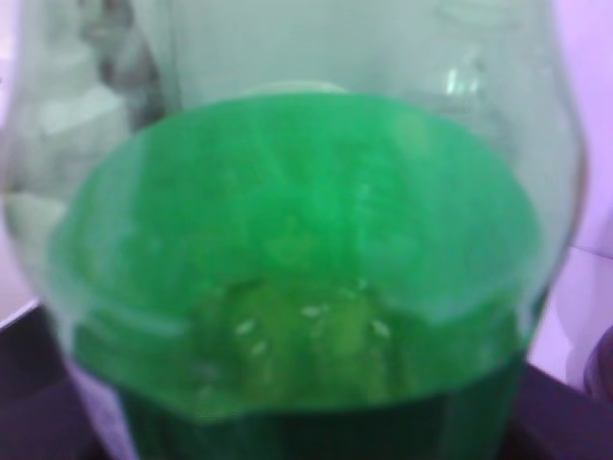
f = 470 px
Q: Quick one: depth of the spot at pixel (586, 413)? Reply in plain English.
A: 0.063 m, roughly.
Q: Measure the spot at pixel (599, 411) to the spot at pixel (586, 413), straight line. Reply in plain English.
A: It comes to 0.002 m.
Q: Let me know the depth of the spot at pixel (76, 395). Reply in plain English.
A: Close to 0.073 m.
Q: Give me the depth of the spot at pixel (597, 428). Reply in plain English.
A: I'd say 0.059 m.
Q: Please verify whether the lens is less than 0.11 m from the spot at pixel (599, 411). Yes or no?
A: yes
